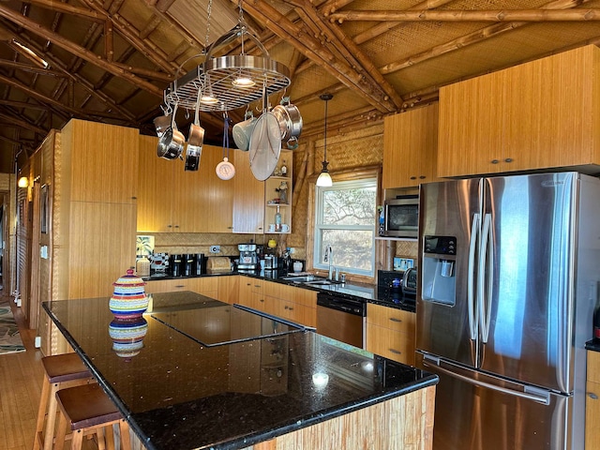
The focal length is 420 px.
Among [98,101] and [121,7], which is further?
[98,101]

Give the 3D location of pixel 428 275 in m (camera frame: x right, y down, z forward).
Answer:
(0.88, 0.34, 2.84)

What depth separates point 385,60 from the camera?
146 inches

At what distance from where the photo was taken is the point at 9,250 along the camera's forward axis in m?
9.49

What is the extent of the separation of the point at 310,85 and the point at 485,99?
7.22ft

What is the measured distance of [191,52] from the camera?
4504 mm

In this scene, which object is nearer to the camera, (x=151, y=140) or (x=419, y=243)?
(x=419, y=243)

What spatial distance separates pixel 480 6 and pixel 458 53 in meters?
0.50

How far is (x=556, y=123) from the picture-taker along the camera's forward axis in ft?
7.70

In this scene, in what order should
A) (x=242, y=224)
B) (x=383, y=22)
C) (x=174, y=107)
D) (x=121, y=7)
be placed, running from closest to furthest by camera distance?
(x=174, y=107), (x=383, y=22), (x=121, y=7), (x=242, y=224)

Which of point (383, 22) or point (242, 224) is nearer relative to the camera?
point (383, 22)

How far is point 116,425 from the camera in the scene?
2.38 m

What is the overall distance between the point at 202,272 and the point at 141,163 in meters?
1.50

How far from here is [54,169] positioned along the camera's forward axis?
4.30m

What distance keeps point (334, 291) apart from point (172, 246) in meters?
2.58

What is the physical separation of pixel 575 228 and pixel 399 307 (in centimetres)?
134

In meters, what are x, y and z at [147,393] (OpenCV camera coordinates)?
(-0.49, 0.54, 1.33)

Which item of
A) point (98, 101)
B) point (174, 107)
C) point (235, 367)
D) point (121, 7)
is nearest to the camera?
point (235, 367)

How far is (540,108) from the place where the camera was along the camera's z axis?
95.3 inches

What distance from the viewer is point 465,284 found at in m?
2.56

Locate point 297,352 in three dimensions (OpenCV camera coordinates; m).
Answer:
(-0.01, 0.55, 1.80)

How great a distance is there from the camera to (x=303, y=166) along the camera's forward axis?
17.6 feet

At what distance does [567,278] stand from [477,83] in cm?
135
